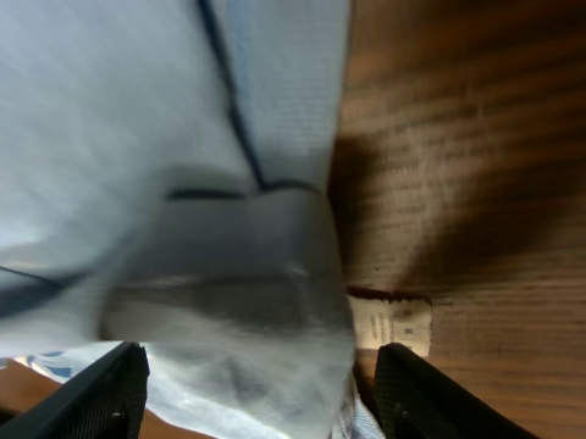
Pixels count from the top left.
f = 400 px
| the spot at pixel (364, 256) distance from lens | 9.3 centimetres |
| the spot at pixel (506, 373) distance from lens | 11.0 centimetres |
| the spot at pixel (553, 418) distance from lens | 12.0 centimetres |
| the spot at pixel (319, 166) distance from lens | 6.9 centimetres |
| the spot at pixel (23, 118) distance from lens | 6.5 centimetres |
